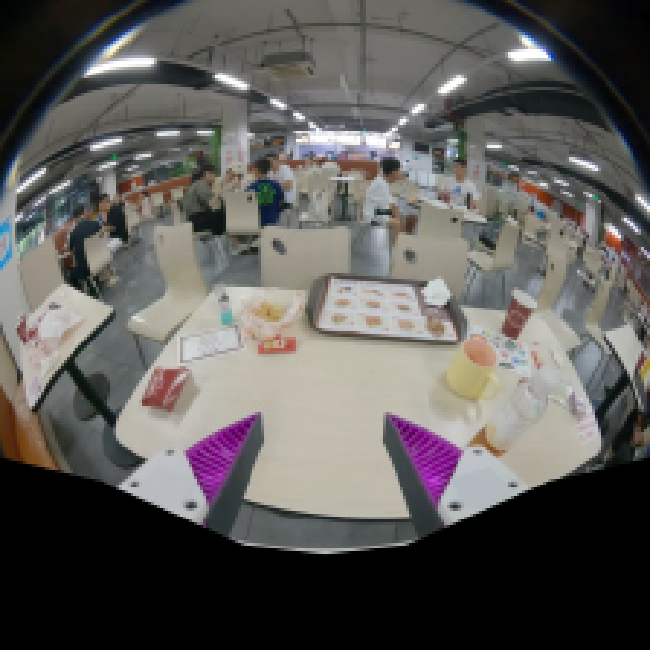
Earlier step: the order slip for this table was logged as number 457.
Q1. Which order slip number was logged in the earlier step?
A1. The order slip was logged as number 457.

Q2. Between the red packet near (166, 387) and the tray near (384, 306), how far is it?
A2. Looks like 0.581 m.

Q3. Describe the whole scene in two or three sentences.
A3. A gripper with purple inner pads faces a pale table holding a dark-rimmed tray, a yellow mug, a red cup and assorted food packaging. Behind it is a large dining area with many cream chairs and several seated people. Bright strip lights hang from the ceiling.

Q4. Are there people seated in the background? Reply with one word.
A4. Yes

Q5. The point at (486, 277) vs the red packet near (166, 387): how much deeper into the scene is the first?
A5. That's about 2.359 m.

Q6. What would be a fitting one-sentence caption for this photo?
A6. A two-jawed gripper reaches over a cluttered table in a busy cafeteria-style dining hall.

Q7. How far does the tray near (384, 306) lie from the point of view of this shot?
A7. I'd say 0.700 m.

